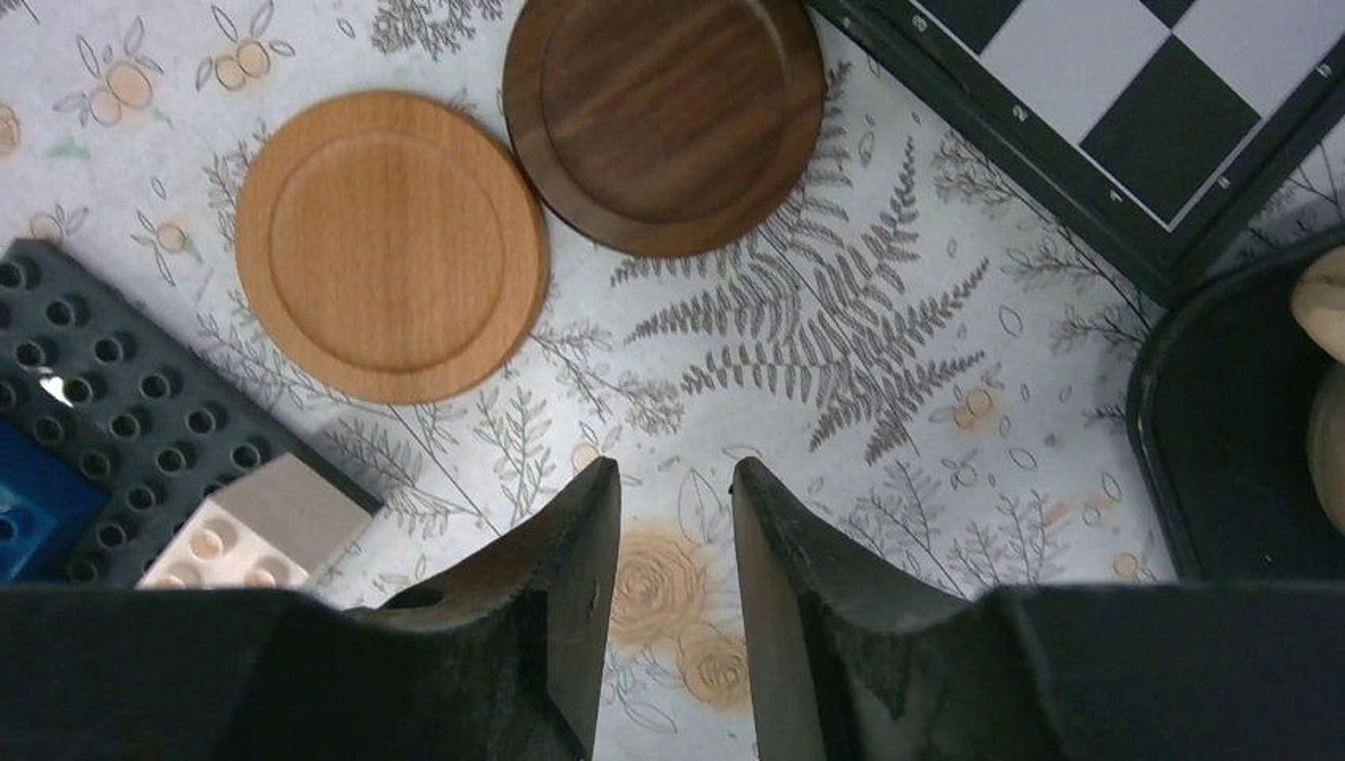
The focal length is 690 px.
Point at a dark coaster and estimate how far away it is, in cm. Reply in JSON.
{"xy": [663, 119], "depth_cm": 19.3}
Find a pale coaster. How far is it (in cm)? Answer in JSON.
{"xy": [390, 244], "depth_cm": 19.8}
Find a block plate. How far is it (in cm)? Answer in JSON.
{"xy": [111, 397], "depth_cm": 20.3}
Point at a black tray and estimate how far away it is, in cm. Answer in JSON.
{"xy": [1206, 460], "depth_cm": 21.8}
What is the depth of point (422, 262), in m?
0.199
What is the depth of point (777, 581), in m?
0.082
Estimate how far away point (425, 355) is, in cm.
20.5
